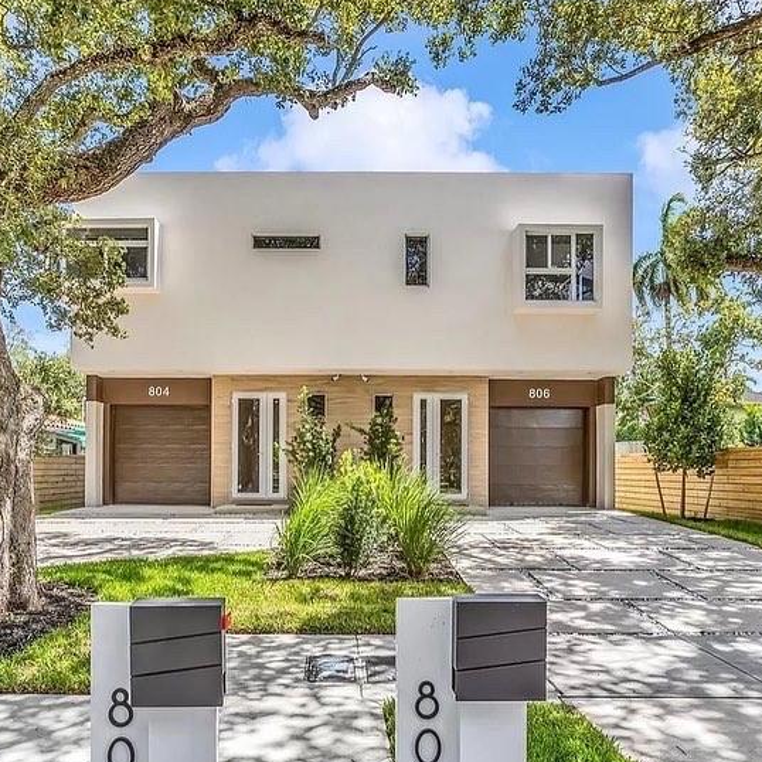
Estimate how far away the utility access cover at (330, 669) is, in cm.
428.1
